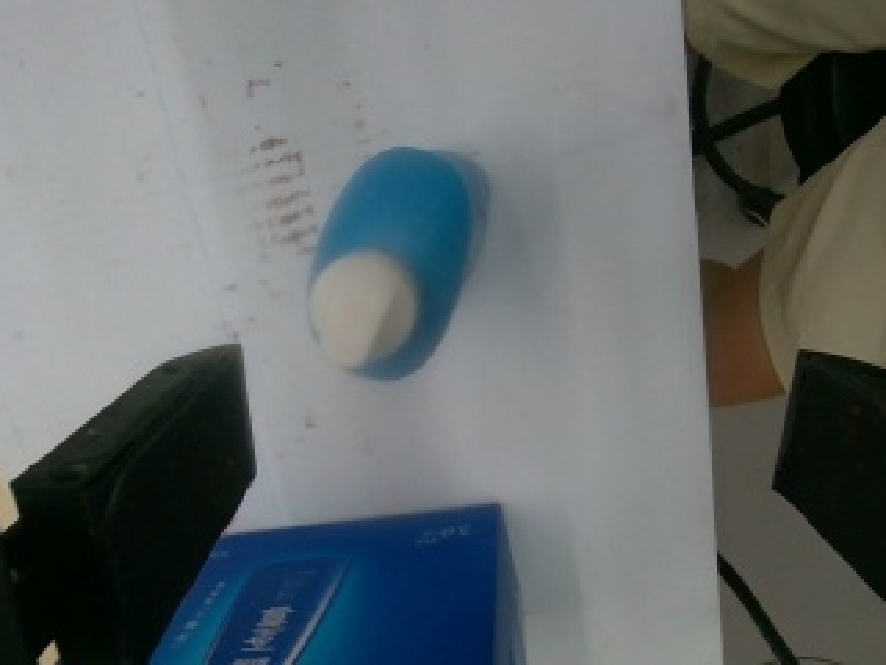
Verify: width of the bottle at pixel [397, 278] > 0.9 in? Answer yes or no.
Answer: yes
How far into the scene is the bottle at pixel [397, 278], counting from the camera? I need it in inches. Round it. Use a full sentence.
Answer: Measured from the camera, the bottle at pixel [397, 278] is 7 in away.
